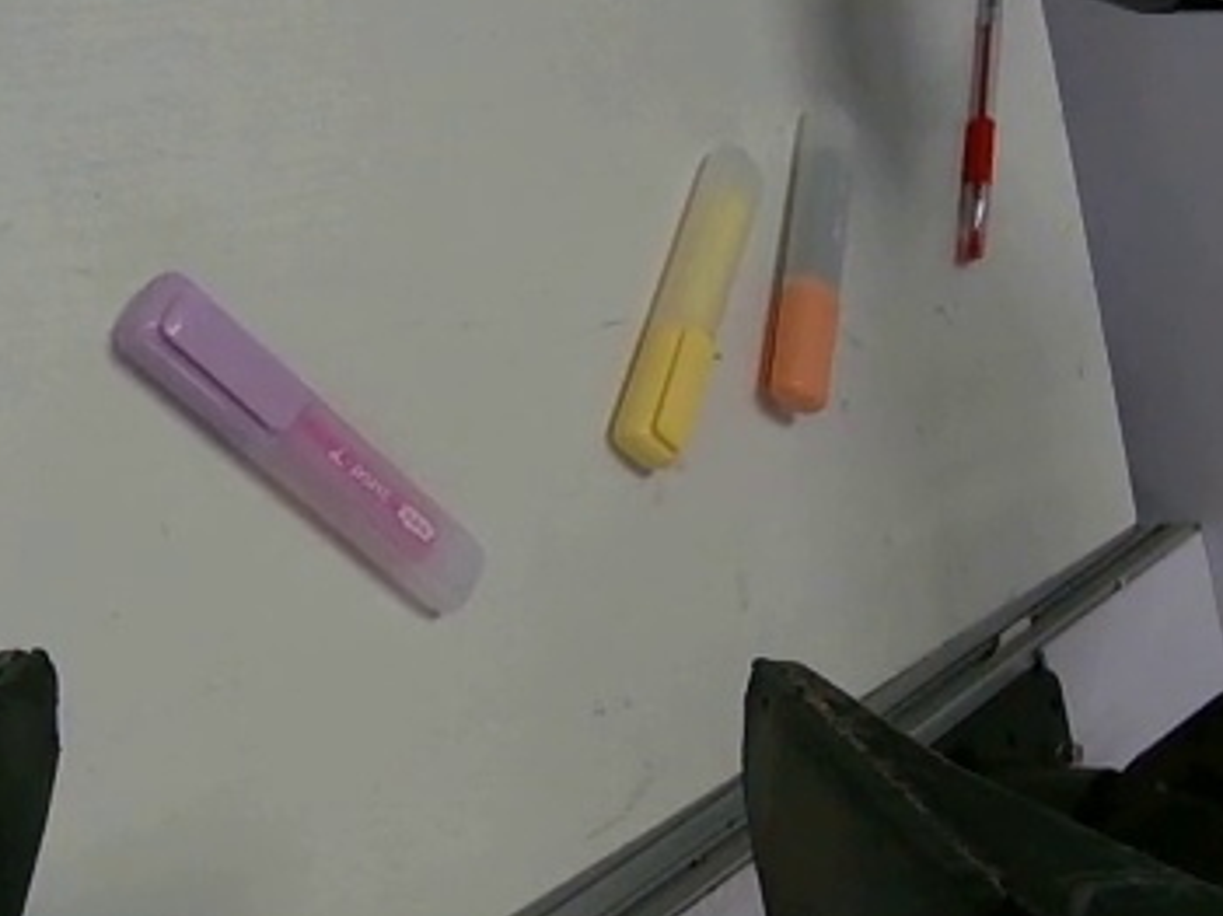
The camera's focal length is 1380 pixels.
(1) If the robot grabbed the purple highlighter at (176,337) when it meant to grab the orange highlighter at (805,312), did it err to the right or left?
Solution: left
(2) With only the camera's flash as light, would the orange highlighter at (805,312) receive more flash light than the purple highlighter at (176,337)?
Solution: no
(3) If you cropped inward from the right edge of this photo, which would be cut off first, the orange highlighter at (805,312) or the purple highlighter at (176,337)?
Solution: the orange highlighter
